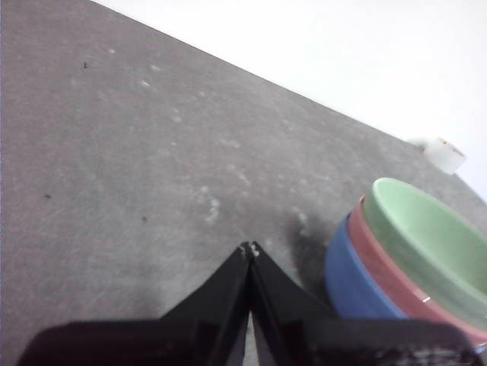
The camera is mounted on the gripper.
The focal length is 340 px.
Question: With columns numbered from the right edge, is the column shift that would bring the red bowl at pixel (394, 282) to the centre positive or negative?
Answer: Positive.

Question: Which way should the gripper drift, left or right, to steer clear of the green bowl at pixel (438, 249)?
Answer: Left.

Question: I want a half-size crop that excludes the part of the green bowl at pixel (438, 249). Which half do I discard, right or left?
Answer: Right.

